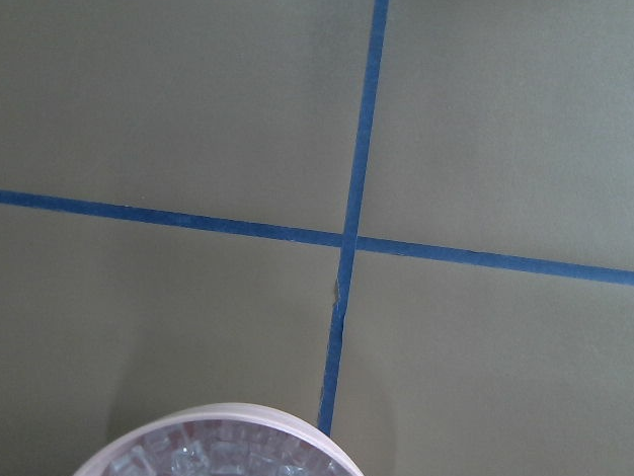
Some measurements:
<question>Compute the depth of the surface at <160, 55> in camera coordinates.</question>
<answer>342 millimeters.</answer>
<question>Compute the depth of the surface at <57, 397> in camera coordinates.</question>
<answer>339 millimeters.</answer>
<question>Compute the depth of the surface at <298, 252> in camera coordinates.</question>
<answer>340 millimeters.</answer>
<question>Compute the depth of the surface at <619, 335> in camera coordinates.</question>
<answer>339 millimeters.</answer>
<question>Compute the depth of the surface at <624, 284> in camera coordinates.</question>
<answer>340 millimeters.</answer>
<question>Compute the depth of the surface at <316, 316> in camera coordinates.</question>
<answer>340 millimeters.</answer>
